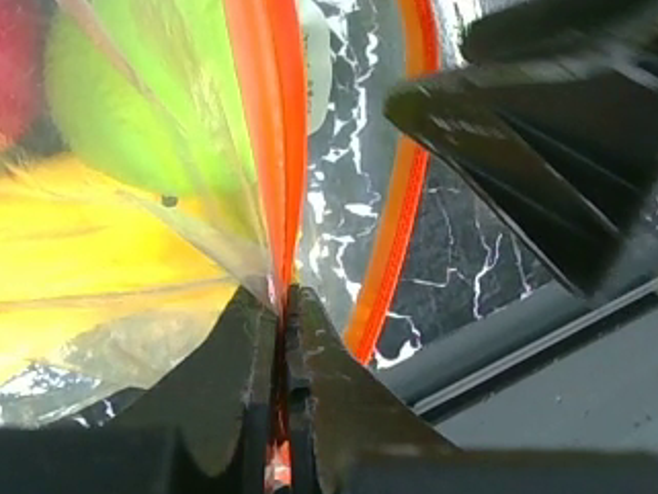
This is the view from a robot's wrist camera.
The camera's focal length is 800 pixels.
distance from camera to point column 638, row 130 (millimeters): 177
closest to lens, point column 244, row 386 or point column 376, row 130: point column 244, row 386
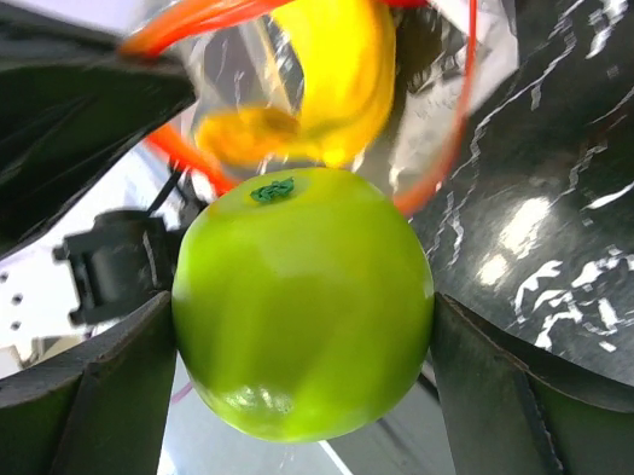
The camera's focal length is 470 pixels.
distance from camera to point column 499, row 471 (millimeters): 90
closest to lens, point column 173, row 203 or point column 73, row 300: point column 73, row 300
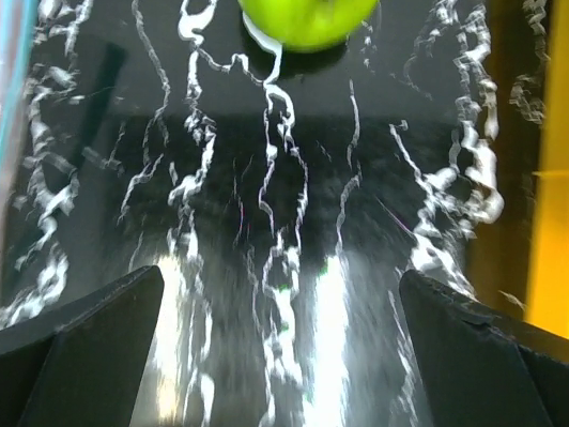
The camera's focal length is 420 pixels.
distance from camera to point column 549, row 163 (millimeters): 268
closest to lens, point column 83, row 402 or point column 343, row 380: point column 83, row 402
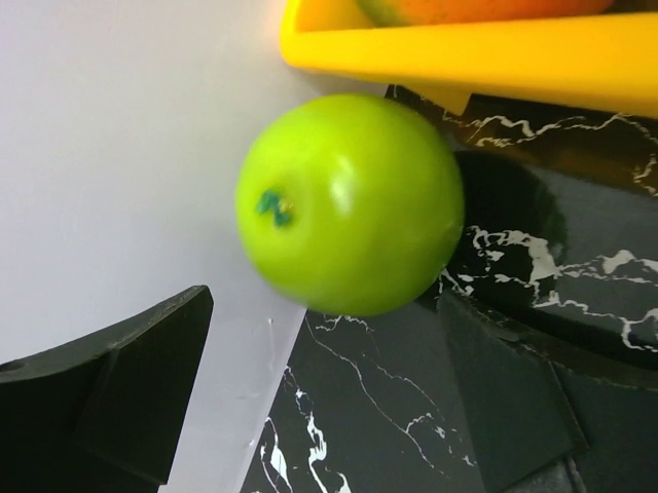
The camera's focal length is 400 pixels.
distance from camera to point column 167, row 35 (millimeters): 146
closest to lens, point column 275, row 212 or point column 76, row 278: point column 275, row 212
